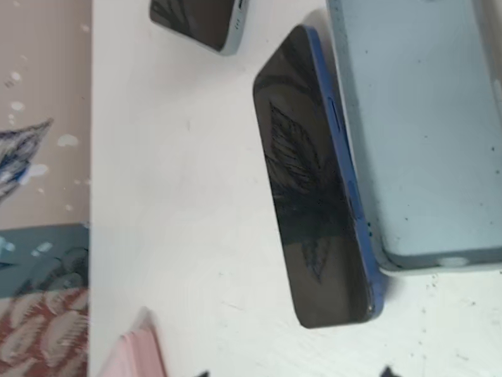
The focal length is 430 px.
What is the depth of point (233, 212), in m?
0.308
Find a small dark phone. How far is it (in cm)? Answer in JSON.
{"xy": [320, 214], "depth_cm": 23.1}
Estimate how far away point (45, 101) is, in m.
0.611
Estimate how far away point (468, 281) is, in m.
0.175
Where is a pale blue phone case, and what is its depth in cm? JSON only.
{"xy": [430, 130], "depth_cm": 18.9}
